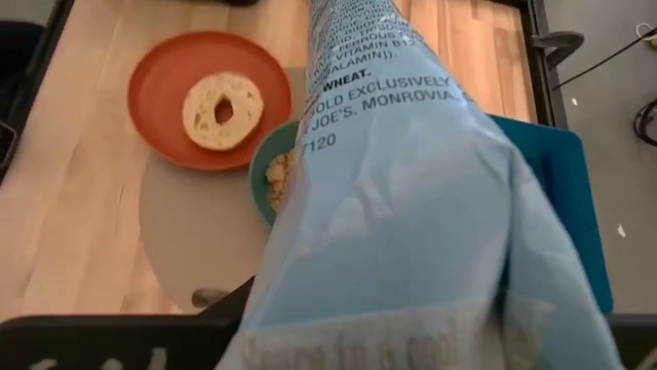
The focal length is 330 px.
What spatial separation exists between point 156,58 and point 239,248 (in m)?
0.263

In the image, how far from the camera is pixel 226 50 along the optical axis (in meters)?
0.452

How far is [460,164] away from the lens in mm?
60

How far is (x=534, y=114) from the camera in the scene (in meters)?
0.572

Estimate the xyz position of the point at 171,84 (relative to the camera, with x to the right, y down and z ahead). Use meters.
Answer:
(-0.197, -0.132, 0.427)

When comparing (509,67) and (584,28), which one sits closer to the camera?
(509,67)

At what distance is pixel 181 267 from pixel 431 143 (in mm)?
376

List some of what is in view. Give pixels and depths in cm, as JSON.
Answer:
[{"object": "round bread", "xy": [222, 111], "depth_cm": 43.0}]

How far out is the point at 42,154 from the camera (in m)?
0.380

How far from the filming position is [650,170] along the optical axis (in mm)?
1864

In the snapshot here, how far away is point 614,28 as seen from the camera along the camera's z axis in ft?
7.247

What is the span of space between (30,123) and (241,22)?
0.991 ft

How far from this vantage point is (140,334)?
0.035 metres

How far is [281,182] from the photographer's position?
40.6 centimetres

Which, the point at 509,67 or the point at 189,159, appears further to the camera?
the point at 509,67

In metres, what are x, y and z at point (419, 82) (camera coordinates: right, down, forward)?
(0.021, -0.023, 0.074)

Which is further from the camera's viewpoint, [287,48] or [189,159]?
[287,48]

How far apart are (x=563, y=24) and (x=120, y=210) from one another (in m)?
2.682
